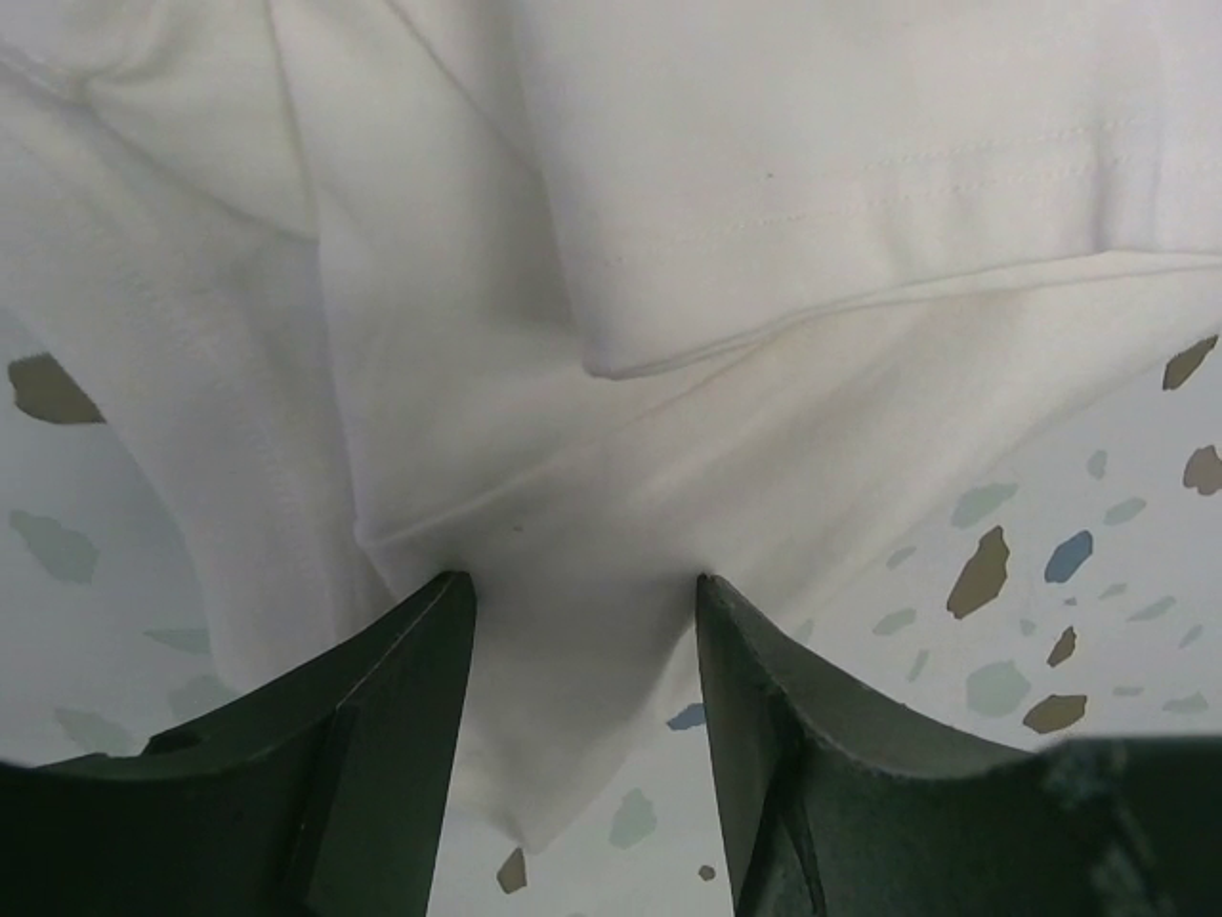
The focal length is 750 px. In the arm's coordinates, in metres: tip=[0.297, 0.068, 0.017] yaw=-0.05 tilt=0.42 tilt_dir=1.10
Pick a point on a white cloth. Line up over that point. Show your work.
White cloth: at (548, 199)
Spot straight below the gripper: (579, 575)
Error right in the image ≈ -0.004 m
Error up in the image ≈ 0.073 m
Image right, in the arm's axes = (cos(yaw), sin(yaw)) = (cos(-0.05), sin(-0.05)) = (0.999, -0.050)
Image up, in the arm's axes = (-sin(yaw), cos(yaw)) = (0.050, 0.999)
Move = error right * image right + error up * image up = -0.004 * (0.999, -0.050) + 0.073 * (0.050, 0.999) = (0.000, 0.073) m
New position = tip + move = (0.297, 0.068) + (0.000, 0.073) = (0.297, 0.141) m
Distance to move = sqrt(0.000^2 + 0.073^2) = 0.073 m
Lined up already (within 0.02 m)? 0.073 >= 0.02, so no
